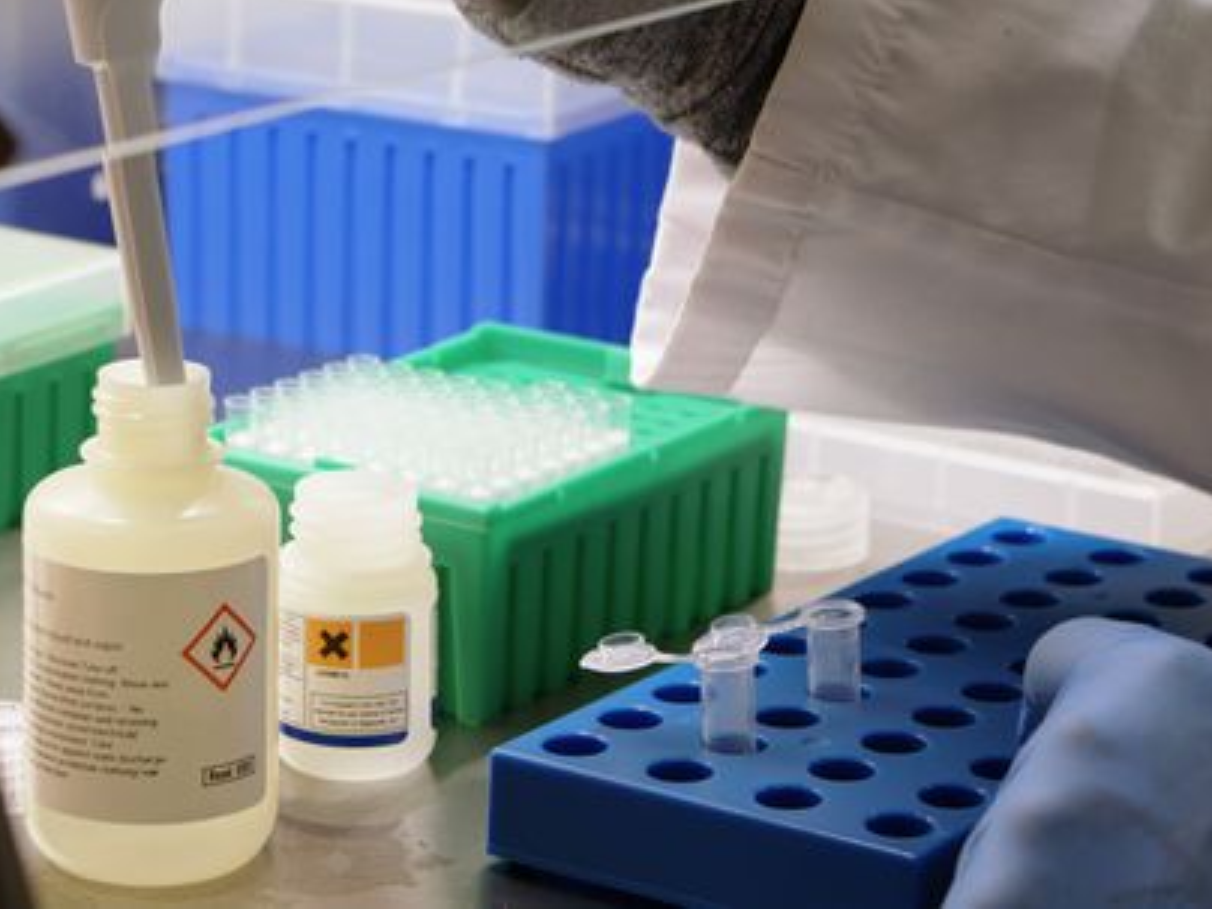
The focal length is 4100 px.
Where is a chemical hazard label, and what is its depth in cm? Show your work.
Pixel: (148, 691)
Edges: (133, 574), (163, 823)
Apparent size = √((163 - 133)² + (823 - 574)²) = 251 px
True size ≈ 5.8 cm
Depth = focal length · true size / apparent size = 4100 · 5.8 / 251 = 94.7 cm
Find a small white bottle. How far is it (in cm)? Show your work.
Pixel: (151, 649)
Edges: (133, 361), (151, 883)
Apparent size = √((151 - 133)² + (883 - 361)²) = 522 px
True size ≈ 12.1 cm
Depth = focal length · true size / apparent size = 4100 · 12.1 / 522 = 95.0 cm
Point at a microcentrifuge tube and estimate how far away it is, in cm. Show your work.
Pixel: (730, 688)
Edges: (727, 631), (730, 751)
Apparent size = √((730 - 727)² + (751 - 631)²) = 120 px
True size ≈ 2.9 cm
Depth = focal length · true size / apparent size = 4100 · 2.9 / 120 = 99.1 cm
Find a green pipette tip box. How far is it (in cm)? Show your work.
Pixel: (589, 529)
Edges: (439, 583), (781, 451)
Apparent size = √((781 - 439)² + (583 - 451)²) = 367 px
True size ≈ 10.2 cm
Depth = focal length · true size / apparent size = 4100 · 10.2 / 367 = 114.0 cm
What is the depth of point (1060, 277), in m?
1.084
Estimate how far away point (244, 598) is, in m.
0.957
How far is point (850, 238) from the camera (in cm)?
106.3
